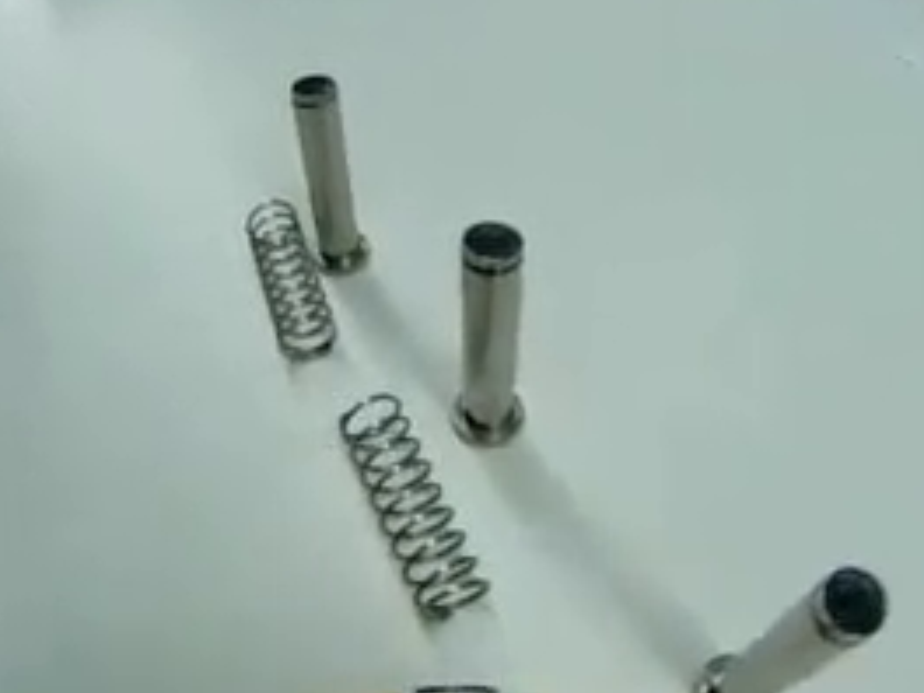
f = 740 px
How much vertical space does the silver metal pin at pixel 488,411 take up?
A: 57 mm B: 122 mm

A: 57 mm

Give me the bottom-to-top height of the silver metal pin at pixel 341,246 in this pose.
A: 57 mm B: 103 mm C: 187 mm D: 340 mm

A: 57 mm

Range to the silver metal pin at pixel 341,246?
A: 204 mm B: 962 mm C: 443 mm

A: 204 mm

